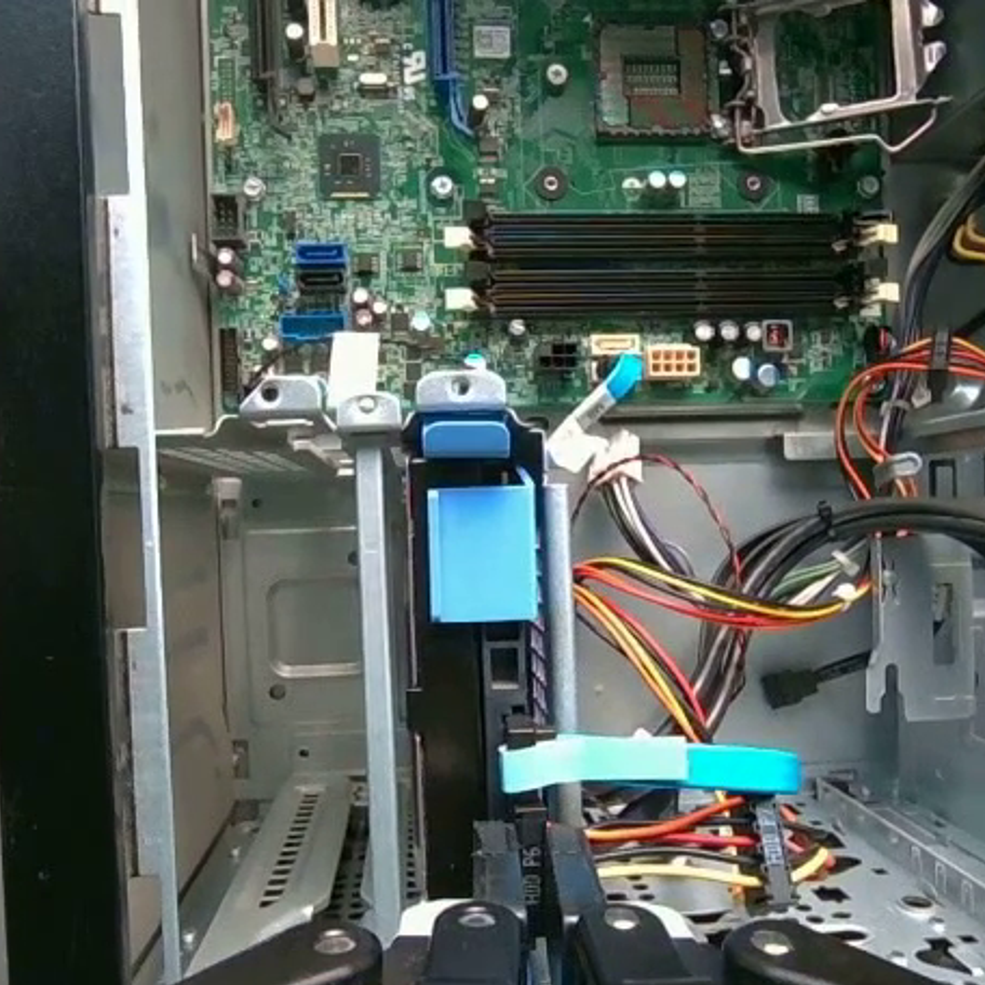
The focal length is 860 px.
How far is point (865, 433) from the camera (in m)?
0.301
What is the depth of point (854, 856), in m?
0.272
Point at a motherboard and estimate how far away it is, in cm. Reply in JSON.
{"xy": [513, 189], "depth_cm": 30.5}
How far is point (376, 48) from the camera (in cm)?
29.9
